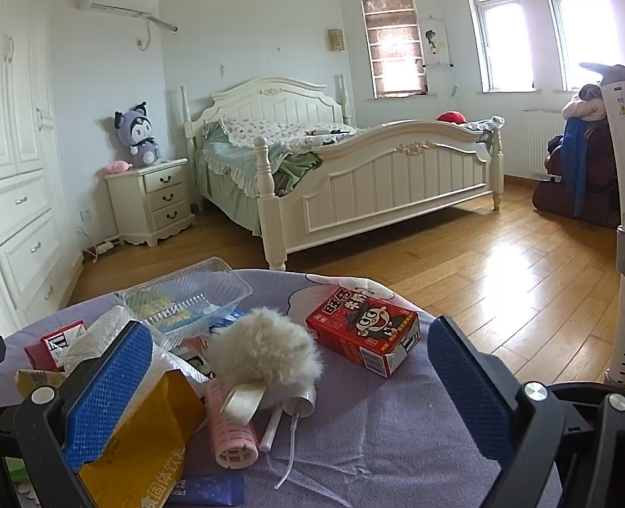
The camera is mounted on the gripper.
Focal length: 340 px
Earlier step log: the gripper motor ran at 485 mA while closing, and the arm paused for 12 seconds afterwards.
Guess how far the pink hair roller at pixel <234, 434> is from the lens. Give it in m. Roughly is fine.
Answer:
0.2
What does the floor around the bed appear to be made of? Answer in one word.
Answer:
Wood
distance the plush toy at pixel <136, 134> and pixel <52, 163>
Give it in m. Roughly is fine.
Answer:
0.9
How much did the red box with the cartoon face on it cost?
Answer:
I can't tell what the red box cost from this photo.
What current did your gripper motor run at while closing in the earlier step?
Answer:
The gripper motor ran at 485 mA while closing.
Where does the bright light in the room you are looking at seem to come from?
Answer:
It seems to be daylight coming in through the windows at the back of the room.
